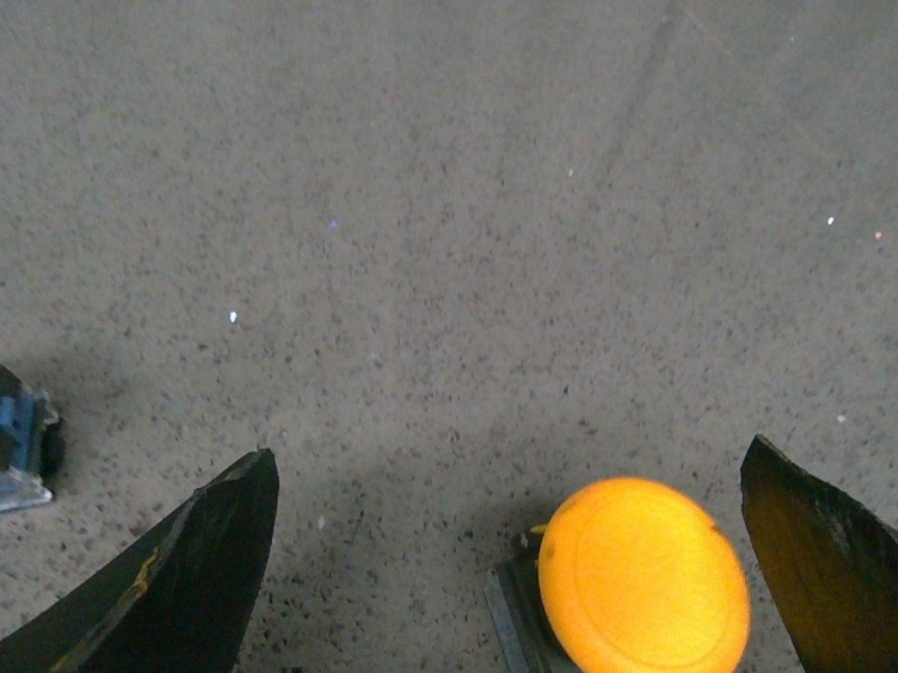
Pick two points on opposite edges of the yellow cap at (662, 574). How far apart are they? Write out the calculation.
Physical size ≈ 4.1 cm
Edges: (538, 574), (744, 574)
Apparent size = 744 − 538 = 206 px
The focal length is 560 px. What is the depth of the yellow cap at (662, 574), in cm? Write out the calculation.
Distance = focal length × physical size / apparent size = 560 × 4.1 / 206 = 11.1 cm
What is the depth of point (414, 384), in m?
0.202
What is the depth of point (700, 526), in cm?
11.1
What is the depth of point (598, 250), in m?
0.254
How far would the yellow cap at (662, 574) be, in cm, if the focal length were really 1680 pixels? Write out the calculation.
Distance = focal length × physical size / apparent size = 1680 × 4.1 / 206 = 33.4 cm
